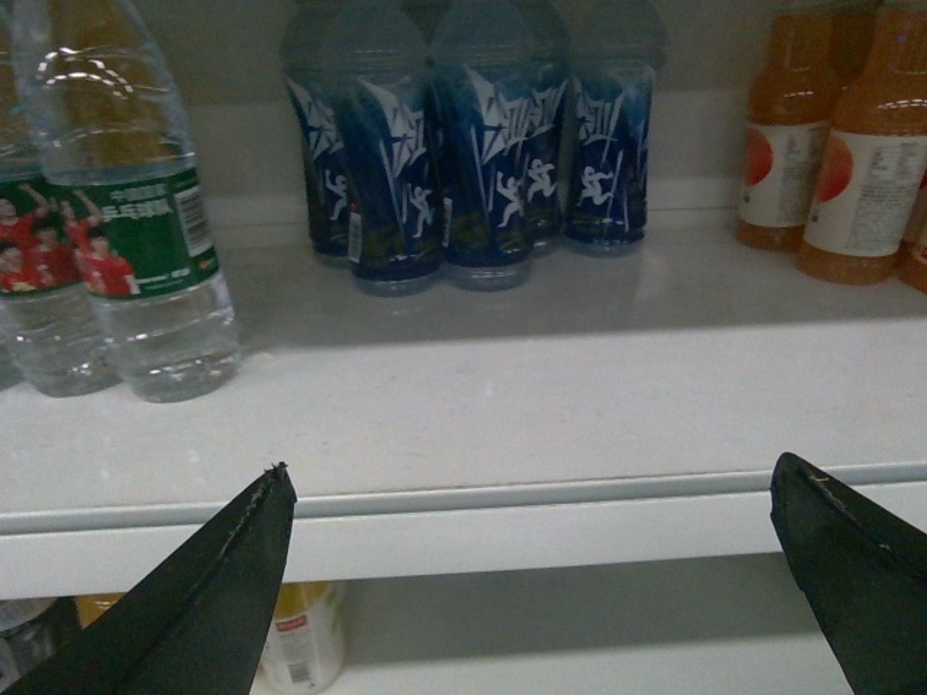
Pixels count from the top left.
How far ahead of the fingertips, along the approach axis, is the white label located at (297, 637)? Use a full sentence.
=> In the gripper's forward direction, the gap from the tips to the white label located at (297, 637) measures 19.4 centimetres.
Which direction, left or right, aligns the end effector with the white label located at (297, 637)? Use a full sentence.
=> Measured against the claw, the white label located at (297, 637) lies left.
